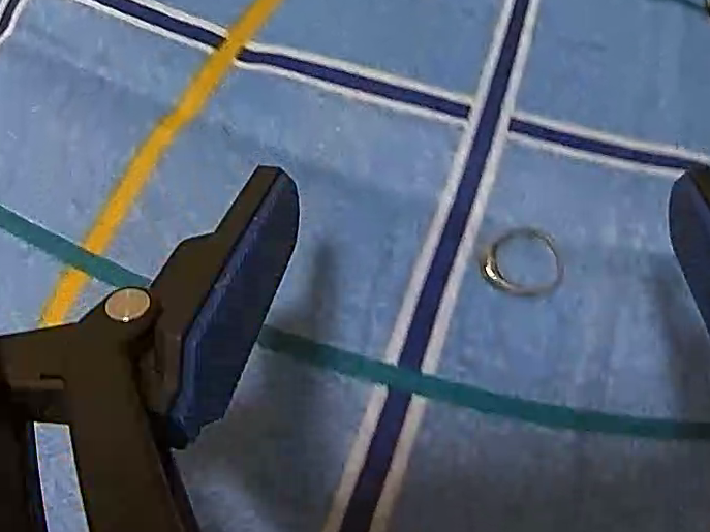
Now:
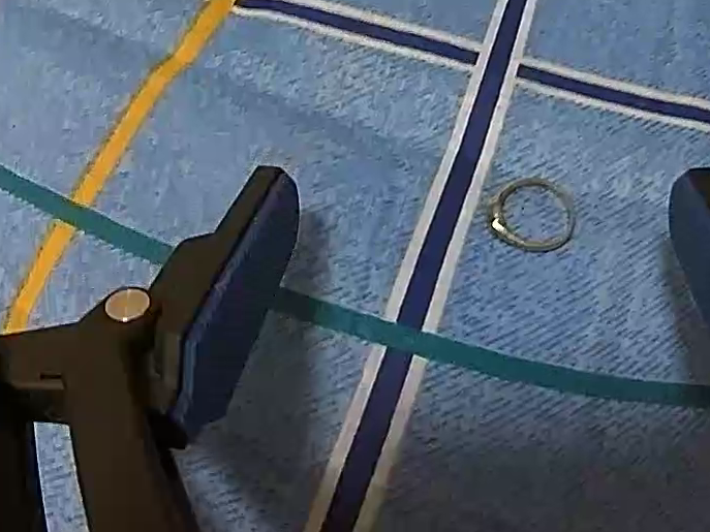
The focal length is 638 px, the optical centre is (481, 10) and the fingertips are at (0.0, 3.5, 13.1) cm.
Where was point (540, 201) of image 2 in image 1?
[530, 249]
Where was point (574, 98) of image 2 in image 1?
[562, 150]
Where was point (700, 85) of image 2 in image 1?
[683, 135]
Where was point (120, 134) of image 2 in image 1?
[128, 185]
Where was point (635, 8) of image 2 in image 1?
[621, 60]
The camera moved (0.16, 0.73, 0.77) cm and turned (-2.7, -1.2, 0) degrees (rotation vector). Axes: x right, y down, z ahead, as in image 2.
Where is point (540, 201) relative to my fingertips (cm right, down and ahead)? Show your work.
In image 1: (530, 249)
Lens distortion: too large to triangulate
Estimated depth ≈ 14.4 cm
Right of the camera ≈ 1.4 cm
Down from the camera ≈ 4.5 cm
From the fingertips = (right, down, depth) - fingertips = (1.4, 4.5, 14.4) - (0.0, 3.5, 13.1) = (1.4, 1.0, 1.3) cm
Would the fingertips close on that exact spot? maybe
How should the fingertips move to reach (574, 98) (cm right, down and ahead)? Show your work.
In image 1: (562, 150)
Lens distortion: too large to triangulate
Estimated depth ≈ 16.6 cm
Right of the camera = (x - centre x) × depth / focal length = (574 - 481) × 16.6 / 638 = 2.4 cm
Down from the camera = (y - centre y) × depth / focal length = (98 - 10) × 16.6 / 638 = 2.3 cm
From the fingertips = (right, down, depth) - fingertips = (2.4, 2.3, 16.6) - (0.0, 3.5, 13.1) = (2.4, -1.2, 3.5) cm
Would the fingertips close on that exact spot? no
